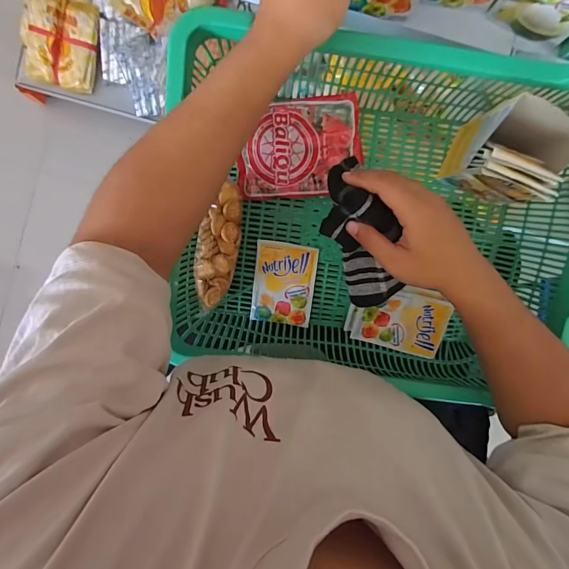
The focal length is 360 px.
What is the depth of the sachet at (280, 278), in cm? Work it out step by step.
Opposite edges: (287, 242), (276, 322)
Physical size ≈ 10.3 cm
Apparent size = √((287 − 276)² + (322 − 242)²) = 81 px
Distance from the camera = focal length × physical size / apparent size = 360 × 10.3 / 81 = 45.8 cm
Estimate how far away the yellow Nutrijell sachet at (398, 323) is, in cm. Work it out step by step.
Opposite edges: (350, 305), (445, 331)
Physical size ≈ 12.6 cm
Apparent size = √((445 − 350)² + (331 − 305)²) = 98 px
Distance from the camera = focal length × physical size / apparent size = 360 × 12.6 / 98 = 46.3 cm
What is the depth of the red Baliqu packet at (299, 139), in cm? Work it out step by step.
Opposite edges: (237, 160), (362, 160)
Physical size ≈ 15.0 cm
Apparent size = 362 − 237 = 125 px
Distance from the camera = focal length × physical size / apparent size = 360 × 15.0 / 125 = 43.2 cm
